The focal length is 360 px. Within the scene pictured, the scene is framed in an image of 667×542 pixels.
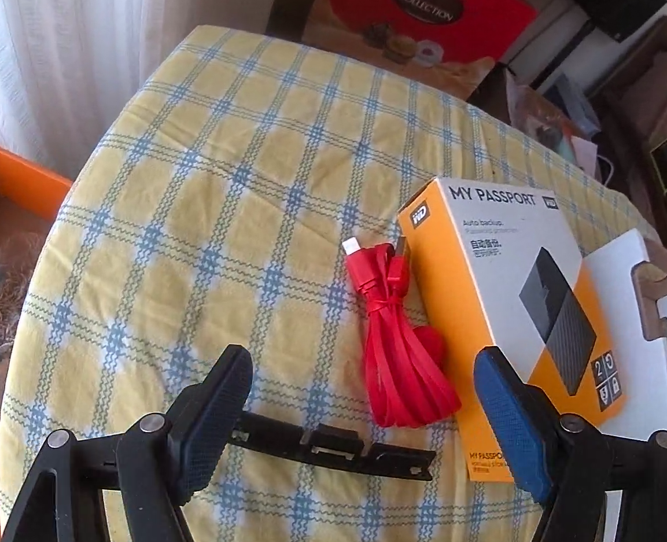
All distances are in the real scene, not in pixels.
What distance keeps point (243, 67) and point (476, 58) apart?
1.549 ft

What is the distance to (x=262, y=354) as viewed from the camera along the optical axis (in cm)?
14.3

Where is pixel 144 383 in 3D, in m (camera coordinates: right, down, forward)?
(-0.075, 0.045, 0.122)

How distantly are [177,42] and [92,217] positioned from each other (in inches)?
7.53

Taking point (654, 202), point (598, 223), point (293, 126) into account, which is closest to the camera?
point (293, 126)

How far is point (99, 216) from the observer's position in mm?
140

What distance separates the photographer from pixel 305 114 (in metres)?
0.20

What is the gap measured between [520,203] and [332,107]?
128mm

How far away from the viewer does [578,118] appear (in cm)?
72.3

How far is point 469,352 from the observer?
0.14 metres

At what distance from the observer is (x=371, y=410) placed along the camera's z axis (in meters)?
0.15

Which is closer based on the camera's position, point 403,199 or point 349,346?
point 349,346

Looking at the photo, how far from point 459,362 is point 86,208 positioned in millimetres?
188

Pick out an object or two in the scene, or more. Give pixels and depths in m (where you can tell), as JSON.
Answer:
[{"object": "bundled red cable", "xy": [395, 342]}, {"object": "black flat bracket", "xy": [332, 446], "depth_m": 0.132}, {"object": "yellow checked tablecloth", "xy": [228, 209], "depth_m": 0.162}]

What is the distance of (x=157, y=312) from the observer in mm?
134

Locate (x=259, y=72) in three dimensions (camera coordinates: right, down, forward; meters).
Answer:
(-0.051, -0.129, 0.205)

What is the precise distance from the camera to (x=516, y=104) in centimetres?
56.3

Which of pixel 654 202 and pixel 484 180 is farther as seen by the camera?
pixel 654 202
